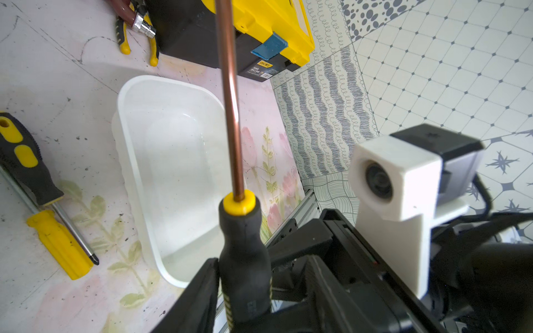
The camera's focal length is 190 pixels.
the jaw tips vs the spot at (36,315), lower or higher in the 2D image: Higher.
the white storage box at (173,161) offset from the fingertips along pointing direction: 8.0 in.
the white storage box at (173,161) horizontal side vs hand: Left.
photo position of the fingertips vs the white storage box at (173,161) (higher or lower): Lower.
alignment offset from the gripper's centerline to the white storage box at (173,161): 5.6 in to the left and 1.8 in down.
